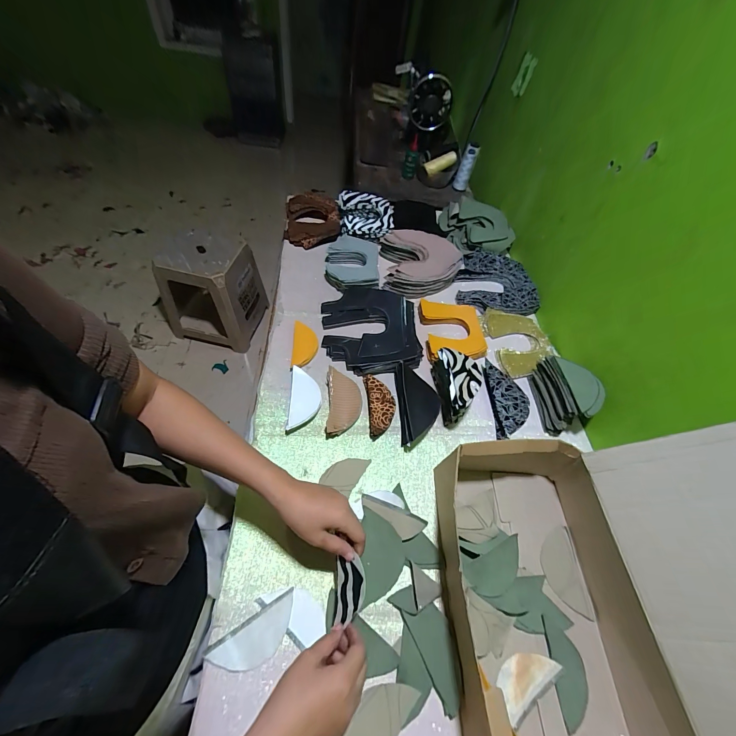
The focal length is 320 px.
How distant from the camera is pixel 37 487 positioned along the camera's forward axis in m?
0.155

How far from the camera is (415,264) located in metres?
0.709

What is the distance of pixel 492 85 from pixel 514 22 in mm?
121

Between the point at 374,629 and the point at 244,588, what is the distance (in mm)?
172

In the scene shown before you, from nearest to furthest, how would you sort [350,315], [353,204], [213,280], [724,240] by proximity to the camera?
[724,240], [350,315], [353,204], [213,280]

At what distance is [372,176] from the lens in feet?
3.403

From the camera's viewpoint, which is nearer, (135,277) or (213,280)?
(213,280)

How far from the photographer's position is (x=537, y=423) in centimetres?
57.8

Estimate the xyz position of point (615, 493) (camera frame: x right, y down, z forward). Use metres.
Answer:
(0.318, 0.161, 0.405)

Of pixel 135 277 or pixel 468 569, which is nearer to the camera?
pixel 468 569

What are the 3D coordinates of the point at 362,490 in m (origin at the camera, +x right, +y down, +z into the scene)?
(-0.009, 0.190, 0.488)

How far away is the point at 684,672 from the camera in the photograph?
31.4 cm

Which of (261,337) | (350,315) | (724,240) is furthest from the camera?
(261,337)

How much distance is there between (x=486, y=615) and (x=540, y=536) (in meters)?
0.159

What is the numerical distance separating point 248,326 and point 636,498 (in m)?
1.356

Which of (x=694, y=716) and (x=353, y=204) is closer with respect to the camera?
(x=694, y=716)

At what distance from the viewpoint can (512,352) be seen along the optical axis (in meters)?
0.661

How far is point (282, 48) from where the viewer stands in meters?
2.039

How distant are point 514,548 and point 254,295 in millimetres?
1254

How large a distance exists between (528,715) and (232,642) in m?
0.355

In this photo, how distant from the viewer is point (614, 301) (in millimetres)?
552

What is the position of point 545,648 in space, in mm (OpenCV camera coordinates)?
(226, 356, 401)

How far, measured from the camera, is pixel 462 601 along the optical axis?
0.409 metres
